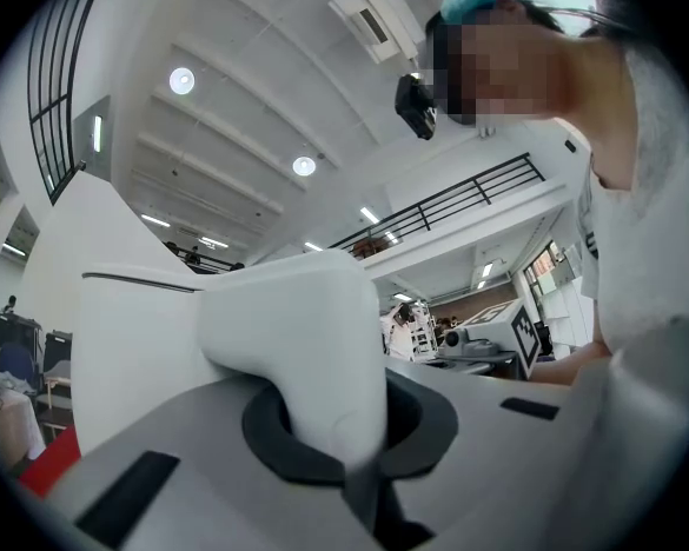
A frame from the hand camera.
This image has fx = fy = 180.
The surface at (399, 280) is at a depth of 429 centimeters.
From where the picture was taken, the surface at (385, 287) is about 472 centimeters away.
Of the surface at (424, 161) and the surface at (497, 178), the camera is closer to the surface at (497, 178).
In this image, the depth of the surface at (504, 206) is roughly 236 centimeters.
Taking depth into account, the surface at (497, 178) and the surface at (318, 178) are 469 centimeters apart.
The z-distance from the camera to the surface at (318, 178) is 500 centimeters.
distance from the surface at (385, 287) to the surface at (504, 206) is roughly 328 centimeters
